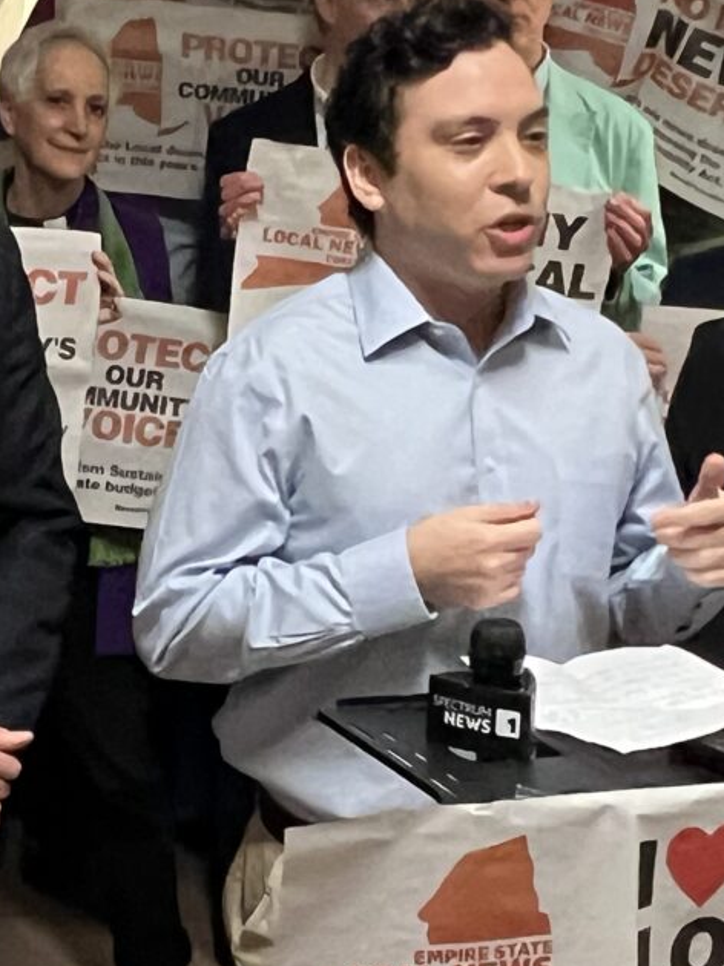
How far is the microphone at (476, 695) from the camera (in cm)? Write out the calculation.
Edges: (486, 617), (485, 762)
True size parallel to the image plane ≈ 13.2 cm
Apparent size = √((486 - 485)² + (762 - 617)²) = 145 px
Focal length ≈ 1850 px
Distance = focal length × true size / apparent size = 1850 × 13.2 / 145 = 168.4 cm
